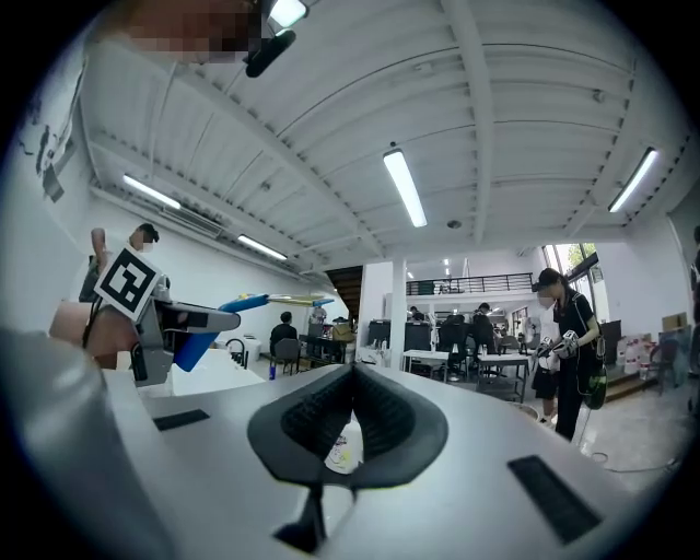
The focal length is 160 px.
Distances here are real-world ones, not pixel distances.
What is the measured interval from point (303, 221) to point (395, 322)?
2711 millimetres

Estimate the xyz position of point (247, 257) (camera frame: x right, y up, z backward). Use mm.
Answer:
(-2930, 663, -4144)

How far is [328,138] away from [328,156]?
25.2cm

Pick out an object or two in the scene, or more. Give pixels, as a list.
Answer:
- squeegee [235, 305]

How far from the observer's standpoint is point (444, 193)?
2.043 meters

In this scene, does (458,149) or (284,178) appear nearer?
(458,149)

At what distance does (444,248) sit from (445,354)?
2088 mm

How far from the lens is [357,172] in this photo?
193.5cm

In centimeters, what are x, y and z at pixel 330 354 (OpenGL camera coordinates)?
(-53.7, -177.2, -378.8)

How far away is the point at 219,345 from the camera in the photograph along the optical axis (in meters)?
3.019

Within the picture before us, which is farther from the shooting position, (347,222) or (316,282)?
(316,282)

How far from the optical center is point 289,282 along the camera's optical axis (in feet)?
18.093

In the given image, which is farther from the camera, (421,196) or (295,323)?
(295,323)

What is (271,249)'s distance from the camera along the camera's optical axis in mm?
3520

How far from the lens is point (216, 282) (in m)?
3.648

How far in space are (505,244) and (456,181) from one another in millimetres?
1867

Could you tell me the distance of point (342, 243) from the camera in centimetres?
379.3

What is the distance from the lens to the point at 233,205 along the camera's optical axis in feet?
8.585
